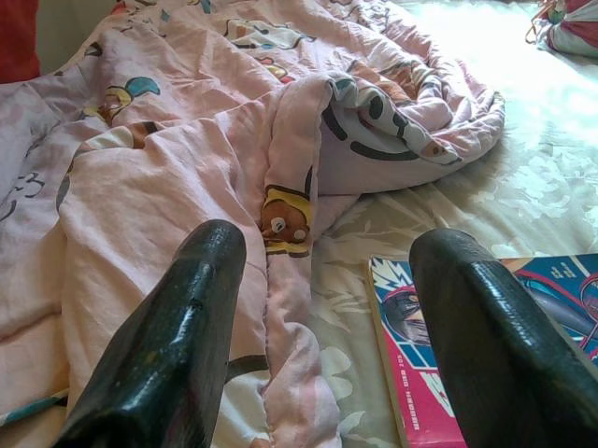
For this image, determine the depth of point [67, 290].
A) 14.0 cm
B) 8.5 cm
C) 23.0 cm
C) 23.0 cm
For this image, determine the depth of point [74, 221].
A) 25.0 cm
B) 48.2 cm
A) 25.0 cm
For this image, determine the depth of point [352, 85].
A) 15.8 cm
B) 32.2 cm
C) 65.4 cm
B) 32.2 cm
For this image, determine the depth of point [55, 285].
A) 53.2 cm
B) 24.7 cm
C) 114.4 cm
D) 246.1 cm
B) 24.7 cm
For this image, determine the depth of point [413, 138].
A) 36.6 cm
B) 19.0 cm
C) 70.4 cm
A) 36.6 cm
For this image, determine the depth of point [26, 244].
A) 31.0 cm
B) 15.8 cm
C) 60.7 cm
A) 31.0 cm
